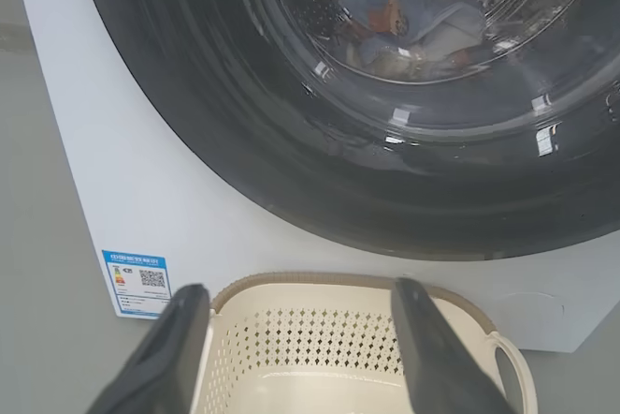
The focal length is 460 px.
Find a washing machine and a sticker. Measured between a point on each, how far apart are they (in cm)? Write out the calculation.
Washing machine: pixel (332, 81), depth ~ 35.6 cm
Sticker: pixel (136, 271), depth ~ 48.3 cm
Difference across the image ~ 26.1 cm
Depth difference = 48.3 - 35.6 = 12.7 cm
Distance = sqrt(difference across the image**2 + depth difference**2) = sqrt(26.1**2 + 12.7**2) = 29.0 cm
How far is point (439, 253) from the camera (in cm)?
39.8
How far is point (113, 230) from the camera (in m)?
0.447
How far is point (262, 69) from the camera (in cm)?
32.8
